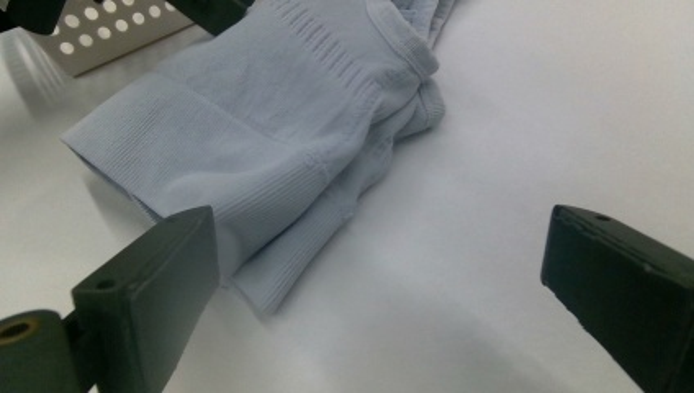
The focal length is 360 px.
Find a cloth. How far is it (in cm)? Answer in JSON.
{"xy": [218, 135], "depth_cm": 16.1}
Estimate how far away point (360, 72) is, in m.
0.162
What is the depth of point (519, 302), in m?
0.134
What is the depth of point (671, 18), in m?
0.233
